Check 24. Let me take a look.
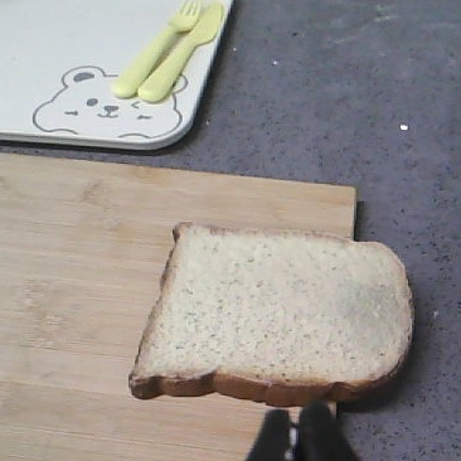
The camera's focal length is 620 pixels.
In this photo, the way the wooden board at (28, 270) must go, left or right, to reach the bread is right.
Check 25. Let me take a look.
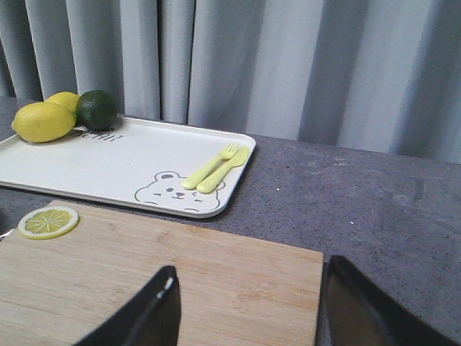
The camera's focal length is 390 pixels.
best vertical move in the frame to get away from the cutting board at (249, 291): up
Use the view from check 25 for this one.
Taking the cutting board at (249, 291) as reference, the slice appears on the left side in the photo.
